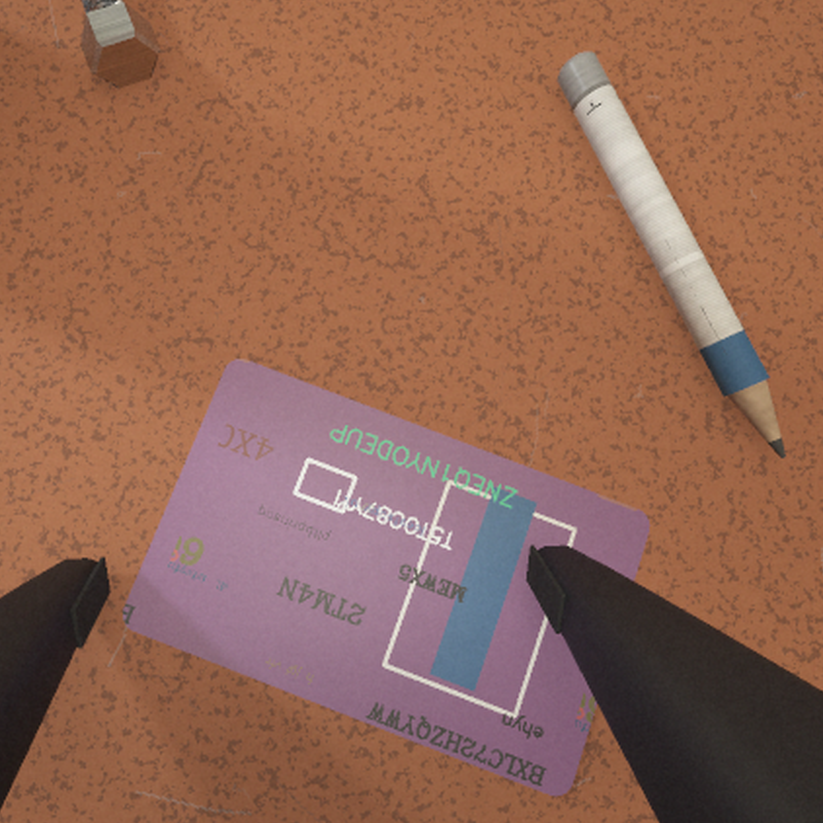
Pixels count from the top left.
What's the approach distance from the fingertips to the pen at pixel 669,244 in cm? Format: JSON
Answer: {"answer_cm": 2.6}
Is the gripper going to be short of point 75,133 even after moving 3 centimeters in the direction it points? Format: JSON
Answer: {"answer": true}
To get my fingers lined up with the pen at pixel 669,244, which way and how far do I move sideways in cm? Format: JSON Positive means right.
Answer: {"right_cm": 6.8}
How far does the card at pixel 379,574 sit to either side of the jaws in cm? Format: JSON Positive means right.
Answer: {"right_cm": 1.1}
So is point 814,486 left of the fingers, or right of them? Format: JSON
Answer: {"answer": "right"}
